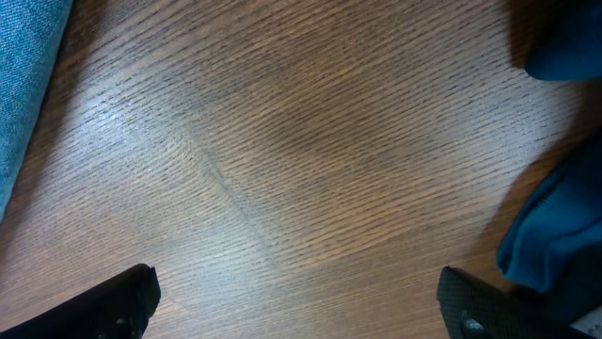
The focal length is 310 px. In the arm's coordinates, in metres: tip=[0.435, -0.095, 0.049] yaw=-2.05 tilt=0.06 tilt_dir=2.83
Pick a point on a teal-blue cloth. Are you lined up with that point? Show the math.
Teal-blue cloth: at (557, 226)
Going straight down, the gripper lands at: (297, 184)
Offset right in the picture ≈ 0.118 m
Offset up in the picture ≈ -0.012 m
Picture right, in the arm's axes = (cos(yaw), sin(yaw)) = (cos(-2.05), sin(-2.05)) = (-0.461, -0.887)
Picture up, in the arm's axes = (-sin(yaw), cos(yaw)) = (0.887, -0.461)
Move = offset right × picture right + offset up × picture up = 0.118 × (-0.461, -0.887) + (-0.012) × (0.887, -0.461) = (-0.065, -0.099) m
Goal = tip + move = (0.435, -0.095) + (-0.065, -0.099) = (0.370, -0.194) m
Length of the move = √((-0.065)² + (-0.099)²) = 0.118 m
Lined up (within 0.02 m)? 0.118 ≥ 0.02, so no
